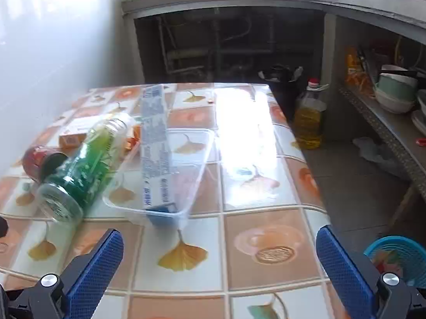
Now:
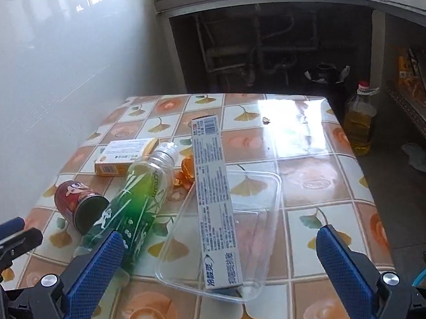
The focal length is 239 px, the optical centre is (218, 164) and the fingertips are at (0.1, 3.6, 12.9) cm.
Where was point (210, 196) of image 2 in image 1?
[151, 139]
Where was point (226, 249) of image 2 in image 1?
[162, 175]
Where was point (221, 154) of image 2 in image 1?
[163, 110]
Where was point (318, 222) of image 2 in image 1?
[250, 172]
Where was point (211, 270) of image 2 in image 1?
[148, 192]
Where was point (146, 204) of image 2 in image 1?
[100, 155]
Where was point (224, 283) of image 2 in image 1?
[158, 202]
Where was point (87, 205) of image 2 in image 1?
[51, 160]
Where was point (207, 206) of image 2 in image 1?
[148, 146]
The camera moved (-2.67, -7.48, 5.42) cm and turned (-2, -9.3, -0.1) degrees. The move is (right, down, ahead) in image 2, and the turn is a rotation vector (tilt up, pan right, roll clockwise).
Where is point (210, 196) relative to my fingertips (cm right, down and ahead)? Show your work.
In image 1: (151, 139)
Lens distortion: small
Corrected for the turn = (151, 139) rotated by (2, 9.3, 0.1) degrees = (191, 131)
Disparity in y = 131 - 196 = -65 px
Pixels from centre = 131 - 164 = -33 px
Depth = (focal length * move down - pixels from centre * move ahead) / disparity = (239 * (-7.48) - (-33) * 5.42) / (-65) = (-1787.72 - (-178.86)) / (-65) = -1608.86 / (-65) = 24.8 cm
Right of the camera = (x - centre x) * depth / focal length = (210 - 218) * 24.8 / 239 = -0.8 cm
Down from the camera = (y - centre y) * depth / focal length = (196 - 164) * 24.8 / 239 = 3.3 cm
From the fingertips = (right, down, depth) - fingertips = (-0.8, 3.3, 24.8) - (0.1, 3.6, 12.9) = (-0.9, -0.3, 11.9) cm
Between the fingers? no
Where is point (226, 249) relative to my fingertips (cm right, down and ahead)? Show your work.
In image 1: (162, 175)
Lens distortion: small
Corrected for the turn = (162, 175) rotated by (2, 9.3, 0.1) degrees = (202, 166)
Disparity in y = 166 - 249 = -83 px
Pixels from centre = 166 - 164 = 2 px
Depth = (focal length * move down - pixels from centre * move ahead) / disparity = (239 * (-7.48) - 2 * 5.42) / (-83) = (-1787.72 - 10.84) / (-83) = -1798.56 / (-83) = 21.7 cm
Right of the camera ~ 0.8 cm
Down from the camera ~ 8.0 cm
From the fingertips = (right, down, depth) - fingertips = (0.8, 8.0, 21.7) - (0.1, 3.6, 12.9) = (0.7, 4.4, 8.8) cm
Between the fingers? no
